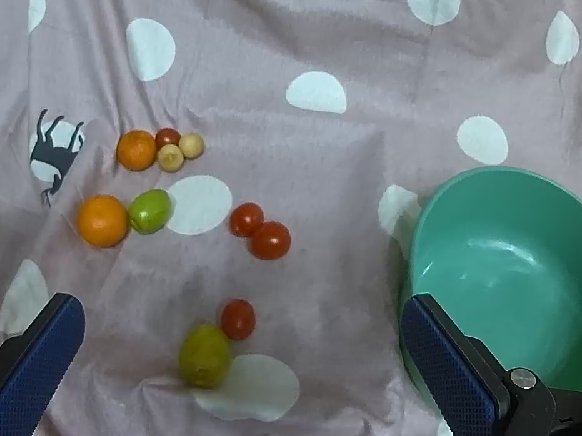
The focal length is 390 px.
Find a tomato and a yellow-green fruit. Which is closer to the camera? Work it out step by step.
Tomato: at (246, 218), depth ≈ 31.1 cm
Yellow-green fruit: at (205, 353), depth ≈ 22.5 cm
Comparison: 22.5 < 31.1
Answer: yellow-green fruit
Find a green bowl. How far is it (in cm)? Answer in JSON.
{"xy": [517, 260], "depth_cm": 27.3}
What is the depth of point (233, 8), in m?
0.401
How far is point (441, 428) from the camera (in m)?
0.194
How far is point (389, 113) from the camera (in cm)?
41.3
